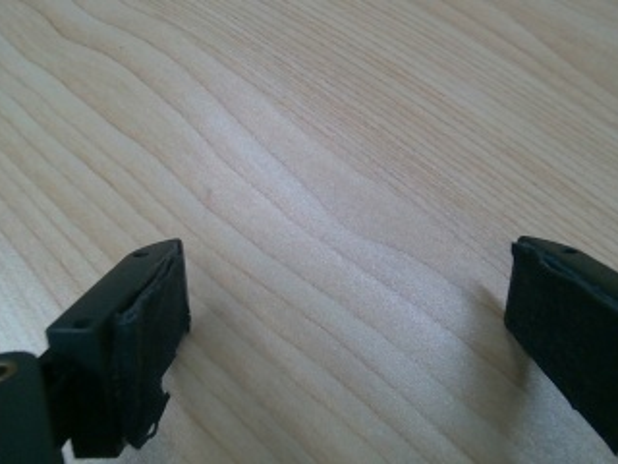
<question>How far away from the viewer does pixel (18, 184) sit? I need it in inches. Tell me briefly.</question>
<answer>5 inches from the camera.</answer>
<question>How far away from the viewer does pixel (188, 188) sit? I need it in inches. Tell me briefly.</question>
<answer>5 inches from the camera.</answer>
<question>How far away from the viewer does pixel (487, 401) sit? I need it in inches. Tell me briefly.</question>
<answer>4 inches from the camera.</answer>
